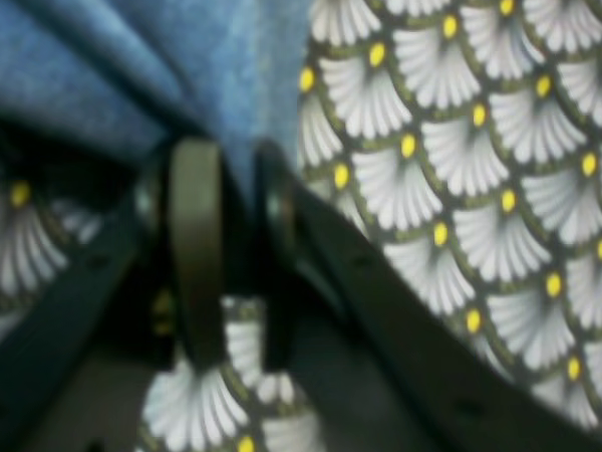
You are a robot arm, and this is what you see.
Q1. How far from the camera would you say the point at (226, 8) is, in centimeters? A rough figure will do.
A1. 10 cm

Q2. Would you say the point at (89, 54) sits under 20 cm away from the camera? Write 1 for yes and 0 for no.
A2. 1

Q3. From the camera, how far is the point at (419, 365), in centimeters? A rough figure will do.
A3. 6 cm

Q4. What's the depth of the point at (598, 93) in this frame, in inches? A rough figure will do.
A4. 8 in

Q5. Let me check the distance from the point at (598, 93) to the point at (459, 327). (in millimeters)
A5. 94 mm

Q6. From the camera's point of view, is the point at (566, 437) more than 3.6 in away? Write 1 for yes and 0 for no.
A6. 0

